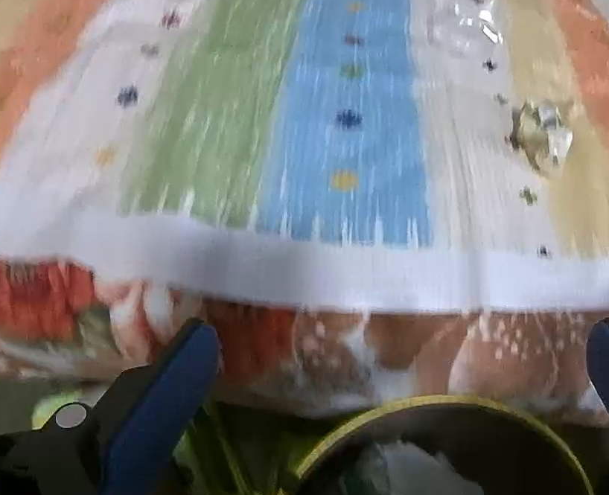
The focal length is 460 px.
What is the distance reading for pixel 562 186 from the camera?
0.326 metres

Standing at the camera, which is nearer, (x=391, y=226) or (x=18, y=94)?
(x=391, y=226)

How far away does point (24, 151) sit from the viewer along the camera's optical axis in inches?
12.22

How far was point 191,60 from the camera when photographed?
371mm

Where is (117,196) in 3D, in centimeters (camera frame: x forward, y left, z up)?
(30.0, 13.2, 3.2)

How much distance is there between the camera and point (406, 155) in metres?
0.332

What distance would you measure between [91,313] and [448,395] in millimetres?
244

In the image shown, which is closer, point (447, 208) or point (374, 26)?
point (447, 208)

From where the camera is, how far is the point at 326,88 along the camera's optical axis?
1.196ft

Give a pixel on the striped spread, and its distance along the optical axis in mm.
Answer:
(343, 64), 382 mm

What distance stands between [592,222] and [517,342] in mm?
124

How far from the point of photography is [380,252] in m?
0.291

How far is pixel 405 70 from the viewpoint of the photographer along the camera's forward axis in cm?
38.5

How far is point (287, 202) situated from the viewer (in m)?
0.308

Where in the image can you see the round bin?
(321,440)

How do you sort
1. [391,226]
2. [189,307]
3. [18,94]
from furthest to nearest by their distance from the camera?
[18,94]
[391,226]
[189,307]

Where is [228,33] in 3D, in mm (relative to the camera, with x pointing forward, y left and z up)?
(393, 78, 196)

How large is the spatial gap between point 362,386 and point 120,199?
203 mm

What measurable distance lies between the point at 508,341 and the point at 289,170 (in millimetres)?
190
